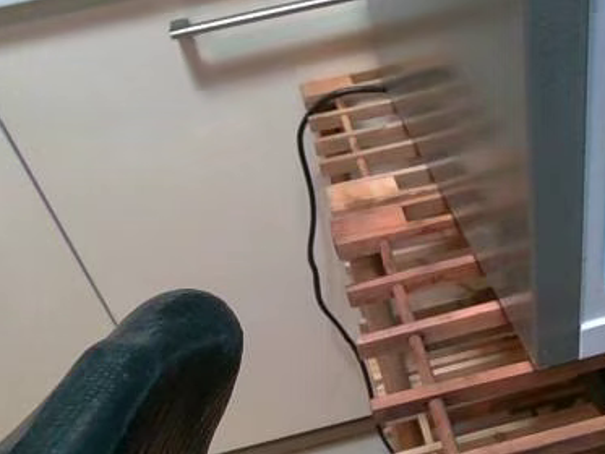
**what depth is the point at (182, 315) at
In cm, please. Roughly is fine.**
Approximately 9cm.

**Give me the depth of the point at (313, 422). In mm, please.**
Approximately 950mm.

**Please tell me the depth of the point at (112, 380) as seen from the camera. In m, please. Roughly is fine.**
Approximately 0.07m.

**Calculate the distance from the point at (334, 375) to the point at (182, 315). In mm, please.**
Approximately 831mm.

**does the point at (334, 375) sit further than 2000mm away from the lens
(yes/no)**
No.

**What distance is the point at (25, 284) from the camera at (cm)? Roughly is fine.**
Approximately 77cm.

